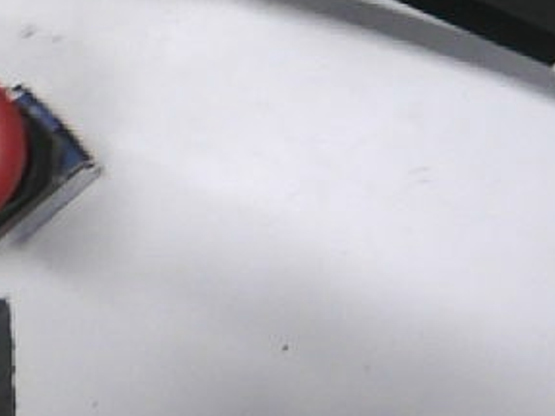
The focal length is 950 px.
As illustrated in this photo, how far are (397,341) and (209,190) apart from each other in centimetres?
6.7

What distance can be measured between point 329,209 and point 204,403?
0.207ft

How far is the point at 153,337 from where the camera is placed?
0.266 meters

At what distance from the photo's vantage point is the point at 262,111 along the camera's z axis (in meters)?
0.269

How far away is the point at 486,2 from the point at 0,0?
0.141 m

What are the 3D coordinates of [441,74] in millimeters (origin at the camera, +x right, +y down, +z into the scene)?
(47, -38, 270)

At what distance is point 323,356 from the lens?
0.265m

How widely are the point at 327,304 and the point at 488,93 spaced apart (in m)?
0.076

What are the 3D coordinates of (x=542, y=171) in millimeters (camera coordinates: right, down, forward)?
(75, -10, 268)

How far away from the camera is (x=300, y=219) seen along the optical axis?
0.267 meters

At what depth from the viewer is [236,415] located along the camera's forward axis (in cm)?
26.5

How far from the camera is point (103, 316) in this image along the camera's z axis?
0.874 ft

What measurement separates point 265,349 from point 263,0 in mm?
99

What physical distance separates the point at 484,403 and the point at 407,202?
2.31 inches

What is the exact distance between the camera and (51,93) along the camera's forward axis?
0.888 feet

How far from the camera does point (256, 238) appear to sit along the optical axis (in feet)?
0.877

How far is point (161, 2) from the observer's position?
0.893 feet

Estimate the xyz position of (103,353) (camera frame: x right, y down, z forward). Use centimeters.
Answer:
(-4.8, 4.0, 26.6)
